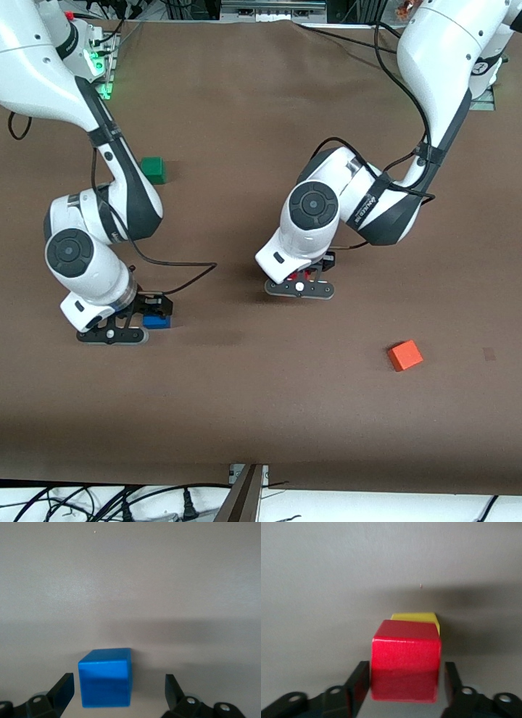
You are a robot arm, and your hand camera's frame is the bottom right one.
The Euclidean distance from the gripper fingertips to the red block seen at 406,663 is 0.8 in.
